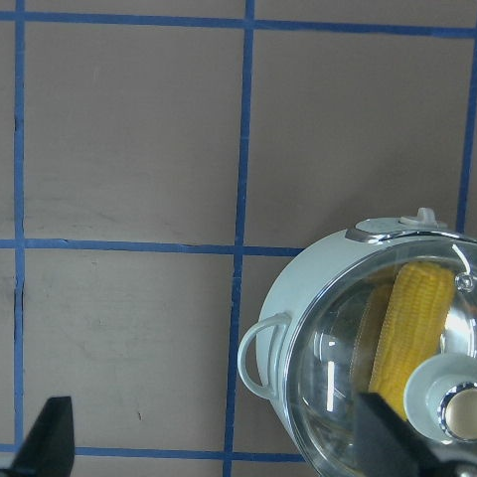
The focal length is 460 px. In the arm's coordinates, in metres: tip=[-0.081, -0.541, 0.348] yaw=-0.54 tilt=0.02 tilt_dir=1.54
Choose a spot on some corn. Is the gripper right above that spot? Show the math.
Corn: pixel (421, 298)
Going straight down, the gripper lands at: (188, 264)
Error right in the picture ≈ 0.210 m
Error up in the picture ≈ -0.019 m
Picture right, in the arm's axes = (cos(yaw), sin(yaw)) = (cos(-0.54), sin(-0.54)) = (0.858, -0.514)
Picture up, in the arm's axes = (-sin(yaw), cos(yaw)) = (0.514, 0.858)
Move = error right · picture right + error up · picture up = 0.210 · (0.858, -0.514) + (-0.019) · (0.514, 0.858) = (0.170, -0.124) m
Goal = tip + move = (-0.081, -0.541) + (0.170, -0.124) = (0.089, -0.665) m
Length of the move = √(0.170² + (-0.124)²) = 0.210 m
Lined up (within 0.02 m)? 0.210 ≥ 0.02, so no
